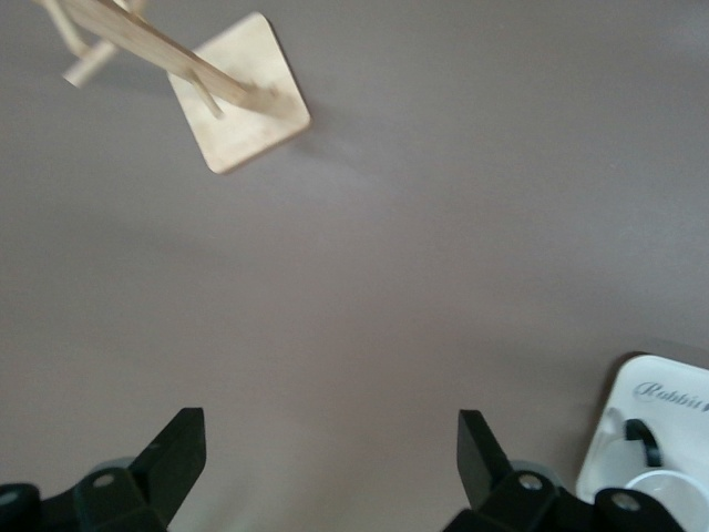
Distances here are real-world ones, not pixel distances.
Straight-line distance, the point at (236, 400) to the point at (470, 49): 584 millimetres.
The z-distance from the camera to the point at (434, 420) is 591 millimetres.
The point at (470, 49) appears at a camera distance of 526 millimetres.
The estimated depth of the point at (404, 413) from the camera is 598 millimetres.
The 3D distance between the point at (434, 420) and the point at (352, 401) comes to 117 millimetres.
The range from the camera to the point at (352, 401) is 612 millimetres.
